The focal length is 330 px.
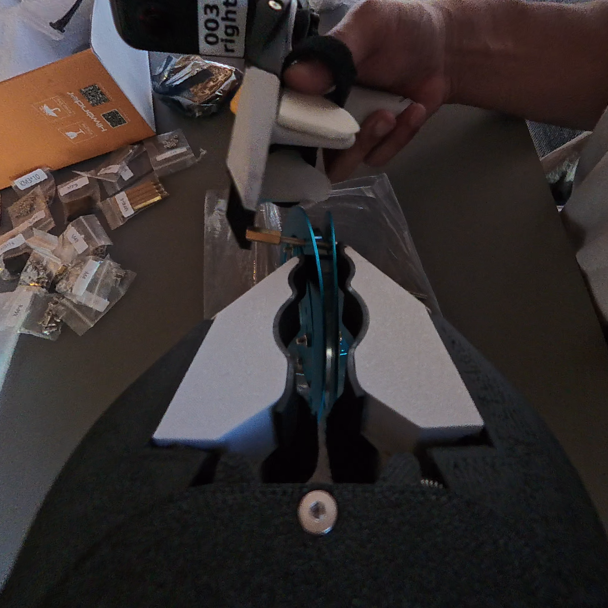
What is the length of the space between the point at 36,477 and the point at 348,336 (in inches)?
9.72

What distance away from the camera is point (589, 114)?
242 mm

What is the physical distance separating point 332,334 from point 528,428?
0.249ft

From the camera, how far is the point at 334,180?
23.0 centimetres

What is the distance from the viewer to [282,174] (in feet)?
0.639

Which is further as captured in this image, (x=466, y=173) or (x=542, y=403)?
(x=466, y=173)

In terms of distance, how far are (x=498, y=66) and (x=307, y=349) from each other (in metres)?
0.253

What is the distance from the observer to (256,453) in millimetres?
73

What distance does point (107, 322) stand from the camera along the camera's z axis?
27.9 centimetres

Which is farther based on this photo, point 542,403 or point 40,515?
point 542,403

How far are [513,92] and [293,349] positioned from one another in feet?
0.854

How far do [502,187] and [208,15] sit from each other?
0.796ft

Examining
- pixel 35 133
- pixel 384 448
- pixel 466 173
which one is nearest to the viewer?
pixel 384 448

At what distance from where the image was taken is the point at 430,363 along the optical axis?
0.079 meters

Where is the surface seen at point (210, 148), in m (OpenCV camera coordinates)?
(-0.093, -0.157, 0.328)

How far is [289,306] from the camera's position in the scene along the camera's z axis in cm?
10.1

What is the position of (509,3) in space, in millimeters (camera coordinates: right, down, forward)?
(145, -211, 208)

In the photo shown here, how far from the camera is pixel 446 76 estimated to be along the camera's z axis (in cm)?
22.0

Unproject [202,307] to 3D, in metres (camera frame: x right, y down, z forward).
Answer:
(-0.079, 0.002, 0.267)

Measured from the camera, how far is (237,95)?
0.327m

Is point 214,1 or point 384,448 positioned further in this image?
point 214,1

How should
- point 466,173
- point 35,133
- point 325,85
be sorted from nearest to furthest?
point 325,85 < point 466,173 < point 35,133
